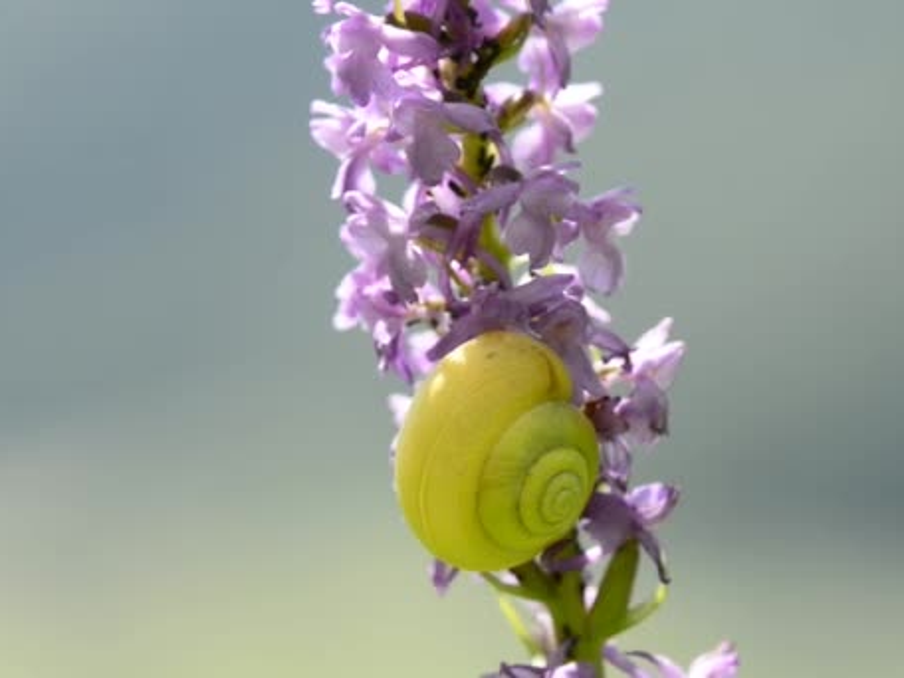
Q: What's the minimum gripper opening that fits around the snail shell spiral at 494,454 in cm?
A: 1.7 cm
Q: What is the length of the purple flower at 534,320 at its widest or tallest, whichever is longer in cm?
A: 1.1 cm
Q: The purple flower at 534,320 from the snail shell spiral at 494,454, distance in cm?
A: 1.2 cm
